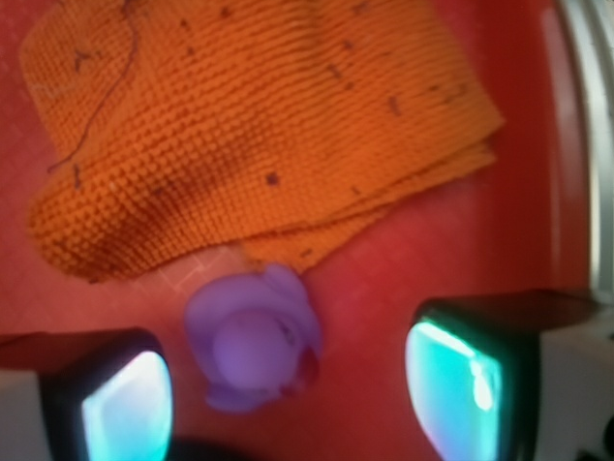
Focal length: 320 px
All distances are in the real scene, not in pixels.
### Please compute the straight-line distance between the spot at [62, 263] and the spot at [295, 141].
The spot at [62, 263] and the spot at [295, 141] are 55mm apart.

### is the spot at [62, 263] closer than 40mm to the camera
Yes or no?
No

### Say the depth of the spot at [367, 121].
By my estimate, the spot at [367, 121] is 76mm from the camera.

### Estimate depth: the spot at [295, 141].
The z-distance from the camera to the spot at [295, 141] is 71mm.

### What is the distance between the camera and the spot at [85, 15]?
Relative to the camera, the spot at [85, 15] sits at a depth of 72mm.

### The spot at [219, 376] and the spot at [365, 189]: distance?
The vector from the spot at [219, 376] to the spot at [365, 189] has a length of 55mm.

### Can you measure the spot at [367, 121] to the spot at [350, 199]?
The 3D distance between the spot at [367, 121] and the spot at [350, 199] comes to 19mm.

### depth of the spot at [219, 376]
By my estimate, the spot at [219, 376] is 71mm from the camera.

